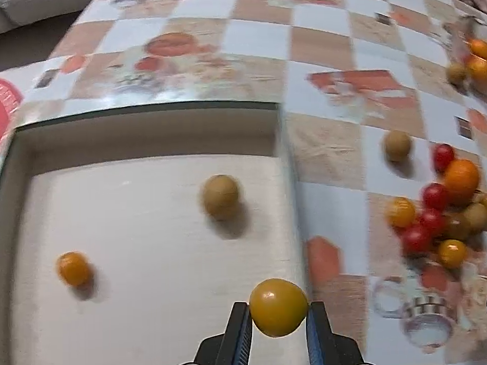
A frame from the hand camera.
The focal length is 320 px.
**Would the white tray at (x=109, y=186) need to be nudged right or left to be horizontally centred in the image?**
Right.

**To get to the red tomato at (x=434, y=195), must the yellow tomato at (x=277, y=302) move right or left in the picture?**
Right.

**If the white tray at (x=109, y=186) were slid to the yellow tomato at (x=277, y=302), which way would it move in the image, down or up?**
Down.

**Toward the yellow tomato at (x=277, y=302): does the red tomato at (x=434, y=195) go closer to the camera or farther from the camera?**
Closer.

**Is the red tomato at (x=434, y=195) down or up from the yellow tomato at (x=277, y=302), going by the image?**
Up.

**Is the yellow tomato at (x=277, y=302) narrow enough to be grasped by fingers that can open only to 0.048 m? True or false?**
True.

**Looking at the white tray at (x=109, y=186), would the yellow tomato at (x=277, y=302) have to come closer to the camera or go farther from it to end up there?**
Farther.

